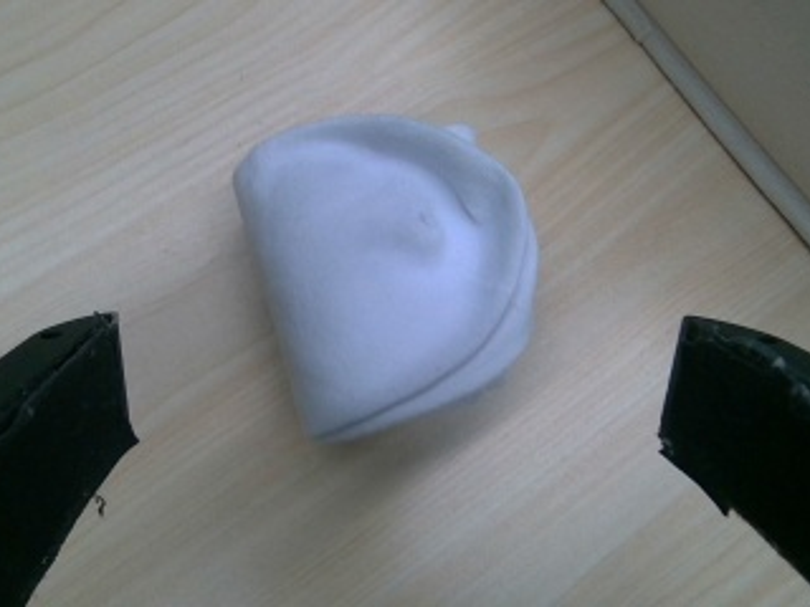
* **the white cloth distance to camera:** 0.16 m.
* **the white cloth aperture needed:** 0.08 m.
